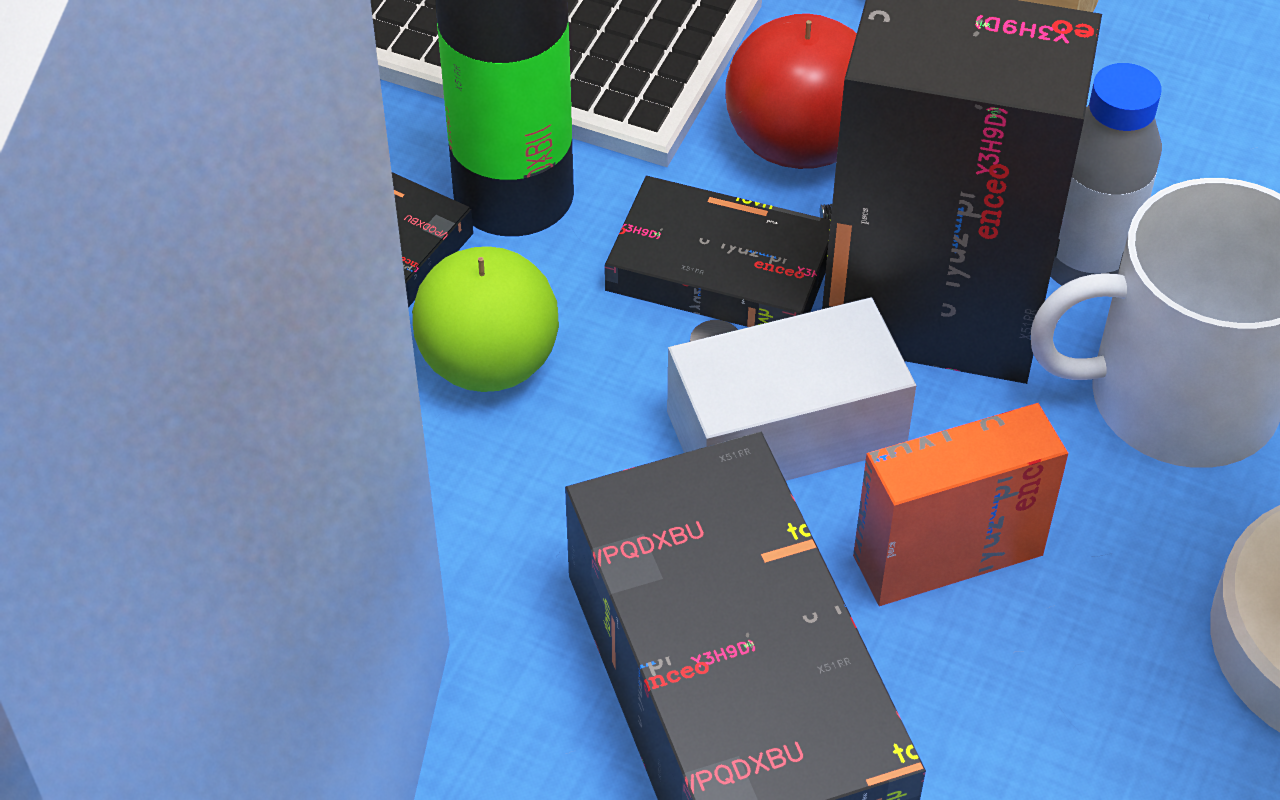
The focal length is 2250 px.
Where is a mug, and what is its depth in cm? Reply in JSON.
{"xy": [1173, 352], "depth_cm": 96.3}
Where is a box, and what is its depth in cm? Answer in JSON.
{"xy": [958, 503], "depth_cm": 92.6}
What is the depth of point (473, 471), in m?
1.014
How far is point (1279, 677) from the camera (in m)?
0.908
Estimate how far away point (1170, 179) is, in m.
1.127
